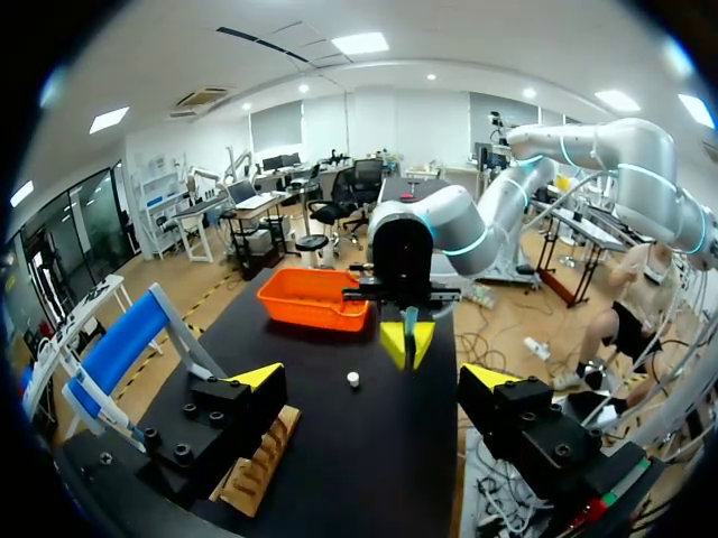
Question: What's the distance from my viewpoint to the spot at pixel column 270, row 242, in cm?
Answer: 268.7 cm

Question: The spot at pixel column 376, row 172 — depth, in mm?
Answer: 3067 mm

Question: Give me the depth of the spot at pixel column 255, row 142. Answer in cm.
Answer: 490.2 cm

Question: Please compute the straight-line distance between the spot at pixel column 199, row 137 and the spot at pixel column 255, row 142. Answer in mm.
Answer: 1730 mm

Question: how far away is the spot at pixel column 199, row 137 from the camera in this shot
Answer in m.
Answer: 3.392 m

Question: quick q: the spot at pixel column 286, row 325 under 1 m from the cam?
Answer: Yes

